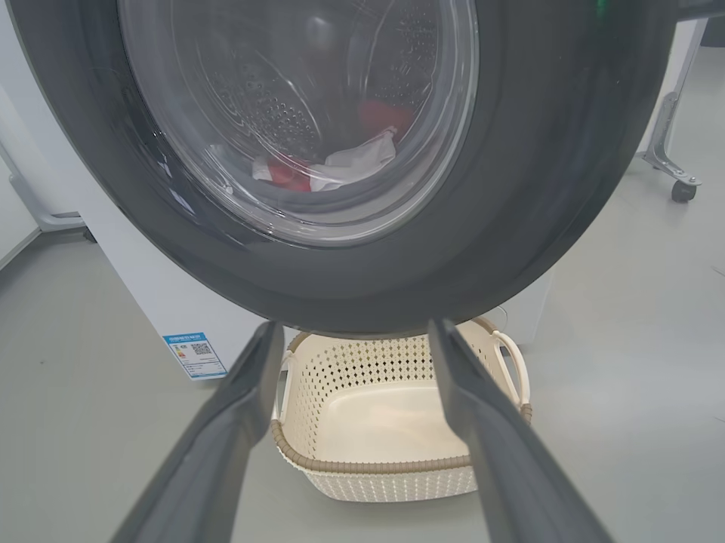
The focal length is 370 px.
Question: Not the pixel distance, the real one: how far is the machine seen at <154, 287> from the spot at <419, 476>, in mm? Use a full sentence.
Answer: A straight line from the machine seen at <154, 287> to the spot at <419, 476> would be 406mm long.

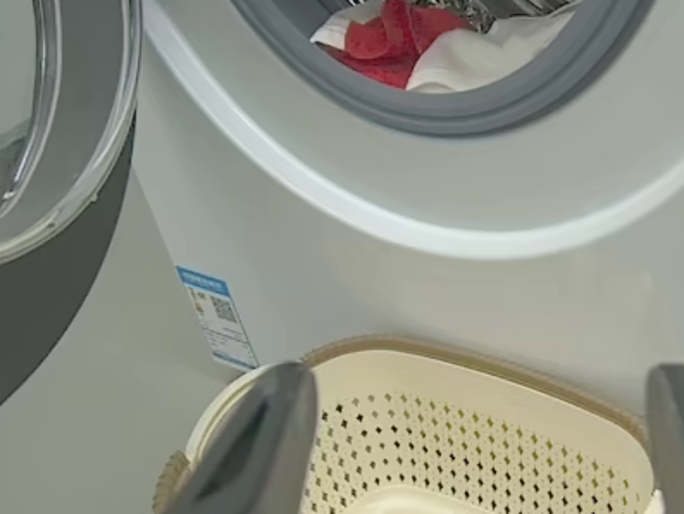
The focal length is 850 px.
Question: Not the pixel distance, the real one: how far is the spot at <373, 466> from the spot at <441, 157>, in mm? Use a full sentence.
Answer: A straight line from the spot at <373, 466> to the spot at <441, 157> would be 246mm long.

